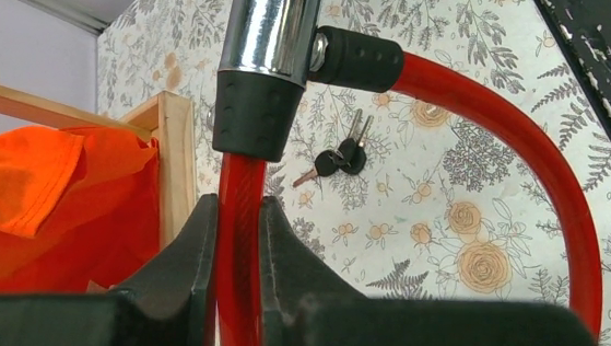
Input: Which one is closer to the lens, pixel [190, 46] or pixel [453, 127], in this image?
Output: pixel [453, 127]
Input: Depth reading at pixel [392, 307]? Answer in centimetres. Number only.
Output: 3.5
Input: From pixel [453, 127], how far is pixel [392, 307]? Answer in centimetres. Number only.
Output: 41.9
Input: How far is pixel [297, 258] from me, looking through this camera? Answer in centimetres. Number only.
Output: 9.6
